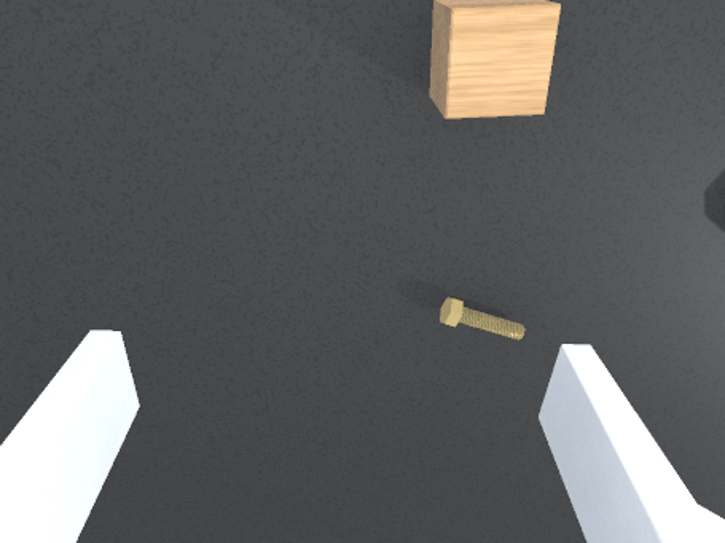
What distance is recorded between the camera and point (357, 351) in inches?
10.42

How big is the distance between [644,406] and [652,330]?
0.185 ft

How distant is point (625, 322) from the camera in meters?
0.26

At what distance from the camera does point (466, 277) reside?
0.24m

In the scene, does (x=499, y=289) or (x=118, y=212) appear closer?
(x=118, y=212)

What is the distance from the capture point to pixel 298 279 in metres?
0.24

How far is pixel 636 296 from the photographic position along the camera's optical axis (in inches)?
10.07

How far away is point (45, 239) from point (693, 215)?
28.5cm

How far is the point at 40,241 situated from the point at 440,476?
0.25 metres

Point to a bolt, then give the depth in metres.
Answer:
(478, 319), 0.246 metres

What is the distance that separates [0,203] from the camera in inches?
8.35

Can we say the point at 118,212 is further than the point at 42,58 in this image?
Yes

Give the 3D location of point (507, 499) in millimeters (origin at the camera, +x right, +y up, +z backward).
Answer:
(93, -146, -337)

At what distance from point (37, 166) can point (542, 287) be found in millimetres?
226

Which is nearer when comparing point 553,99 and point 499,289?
point 553,99

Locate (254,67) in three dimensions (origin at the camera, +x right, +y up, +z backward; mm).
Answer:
(-40, 75, -190)

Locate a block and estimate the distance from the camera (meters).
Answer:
(493, 56), 0.161 meters

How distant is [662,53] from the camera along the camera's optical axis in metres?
0.20

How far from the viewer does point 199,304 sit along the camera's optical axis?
244mm
